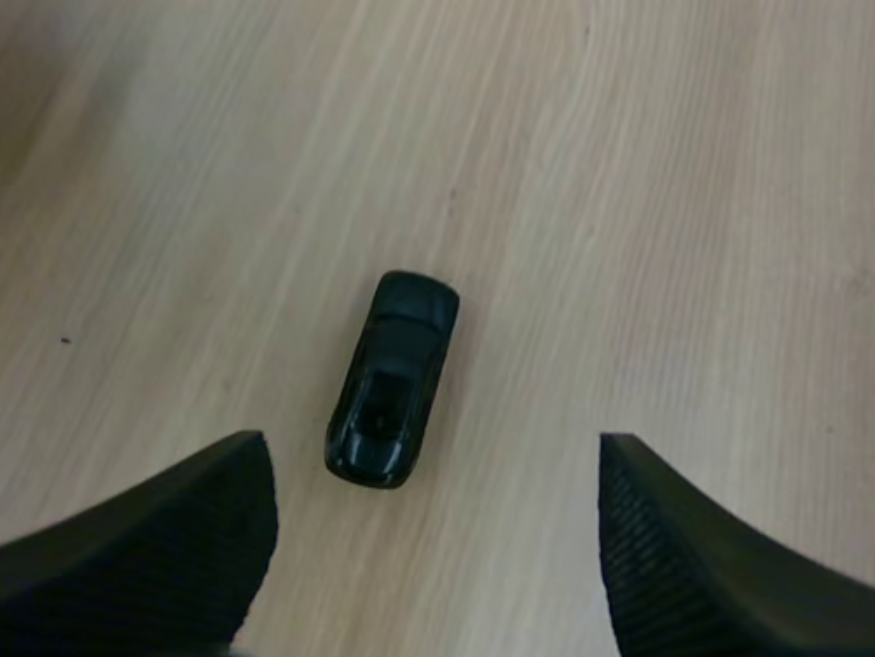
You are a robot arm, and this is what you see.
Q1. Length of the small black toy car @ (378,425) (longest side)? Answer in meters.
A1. In the real world, the longest dimension of the small black toy car @ (378,425) is about 0.066m.

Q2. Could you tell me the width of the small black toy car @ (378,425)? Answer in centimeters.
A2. Side to side, the width of the small black toy car @ (378,425) is about 2.6cm.

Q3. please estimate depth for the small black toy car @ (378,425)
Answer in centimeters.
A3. From where the picture was taken, the small black toy car @ (378,425) is about 19.7cm away.

